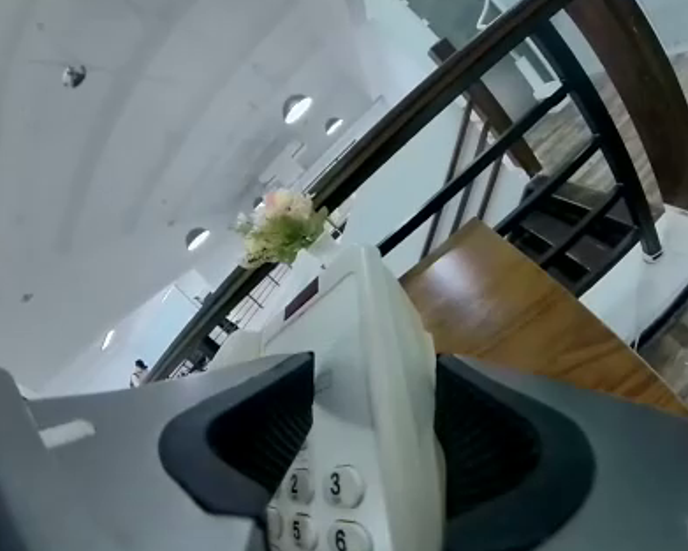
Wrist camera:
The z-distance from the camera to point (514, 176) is 191.7 centimetres.
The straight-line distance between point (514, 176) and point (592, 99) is 165.2 centimetres.
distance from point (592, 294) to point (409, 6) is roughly 367.9 centimetres
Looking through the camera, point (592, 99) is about 47.9 centimetres away.
